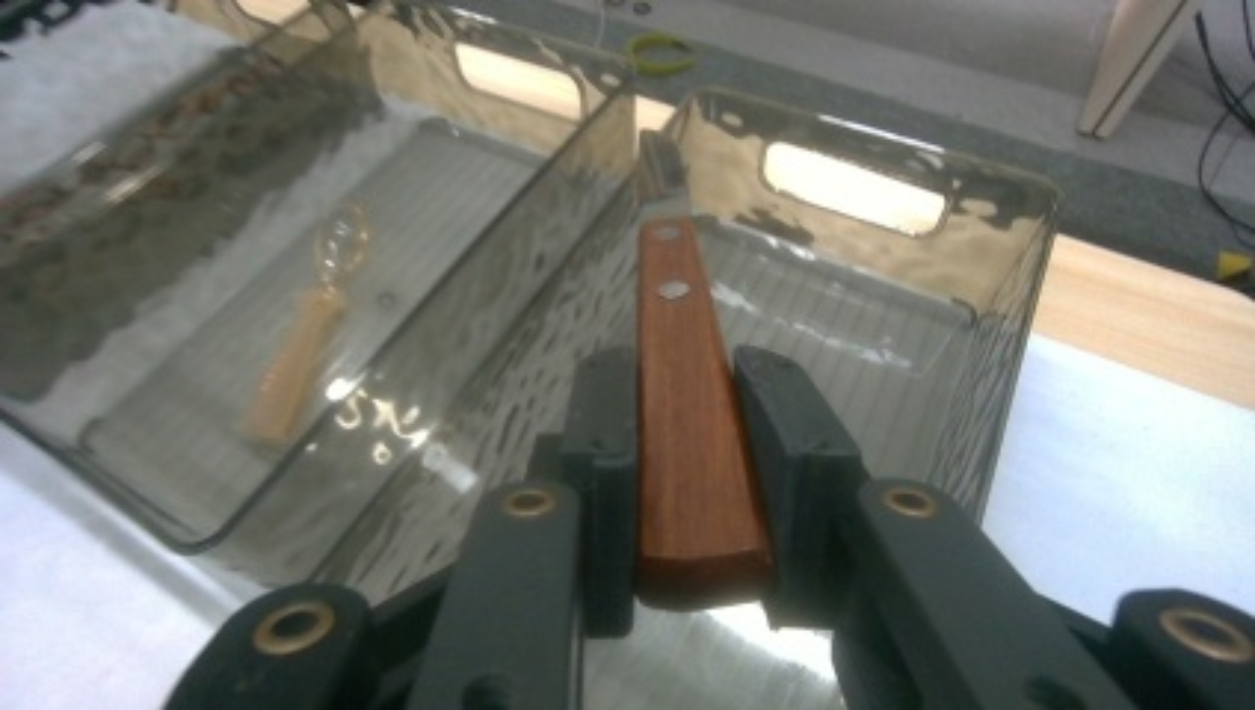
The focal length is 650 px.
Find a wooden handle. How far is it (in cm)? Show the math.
Pixel: (279, 394)
Edges: (262, 443), (324, 289)
Size in pixels = √((324 - 262)² + (443 - 289)²) = 166 px
Actual size ≈ 7.7 cm
Depth = focal length · actual size / size in pixels = 650 · 7.7 / 166 = 30.2 cm
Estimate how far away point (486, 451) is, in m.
0.233
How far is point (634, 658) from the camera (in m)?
0.227
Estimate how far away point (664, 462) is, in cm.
8.6
